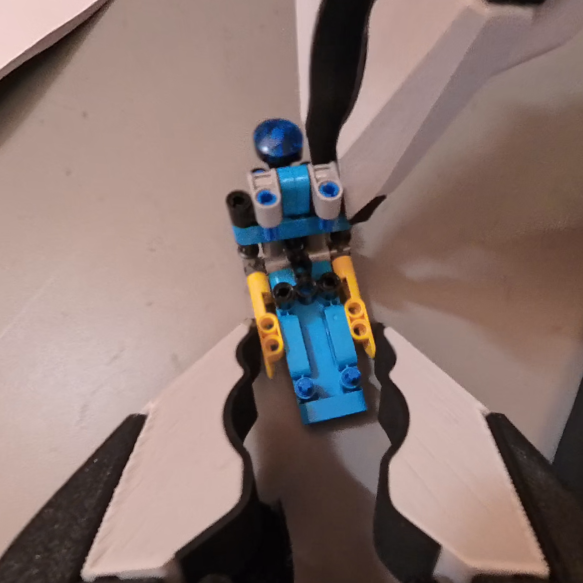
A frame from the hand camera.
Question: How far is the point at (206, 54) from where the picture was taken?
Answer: about 0.212m

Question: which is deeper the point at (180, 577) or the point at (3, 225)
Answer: the point at (3, 225)

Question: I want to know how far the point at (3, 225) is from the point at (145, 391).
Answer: about 0.091m

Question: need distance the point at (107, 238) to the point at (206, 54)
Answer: about 0.100m

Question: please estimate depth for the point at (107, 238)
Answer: about 0.174m

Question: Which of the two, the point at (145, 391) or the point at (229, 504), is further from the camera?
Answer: the point at (145, 391)

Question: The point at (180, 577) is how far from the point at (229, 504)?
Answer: about 0.013m

